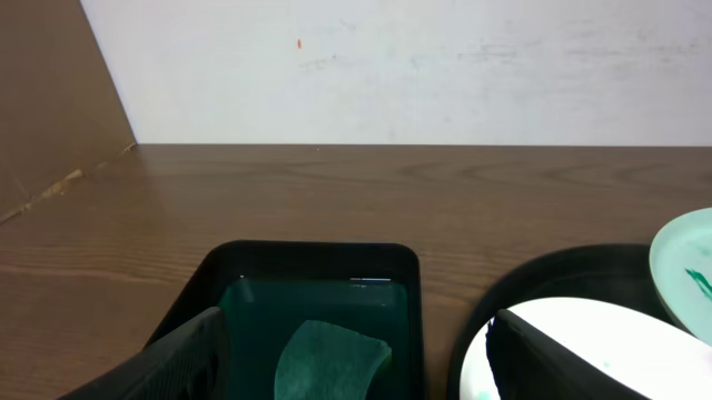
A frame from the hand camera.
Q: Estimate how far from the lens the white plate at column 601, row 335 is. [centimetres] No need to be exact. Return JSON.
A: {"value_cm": 26}
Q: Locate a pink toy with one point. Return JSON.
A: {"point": null}
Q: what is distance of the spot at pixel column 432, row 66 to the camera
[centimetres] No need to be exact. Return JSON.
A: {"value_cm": 54}
